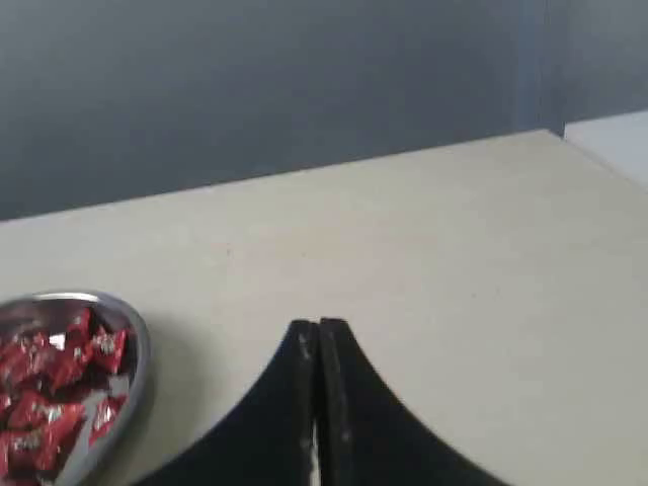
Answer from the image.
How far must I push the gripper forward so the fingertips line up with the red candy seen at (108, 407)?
18.8 cm
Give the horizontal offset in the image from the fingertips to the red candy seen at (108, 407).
left: 14.8 cm
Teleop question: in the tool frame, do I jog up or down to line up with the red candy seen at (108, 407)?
down
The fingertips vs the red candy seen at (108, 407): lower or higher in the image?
higher
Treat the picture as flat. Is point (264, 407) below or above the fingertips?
below
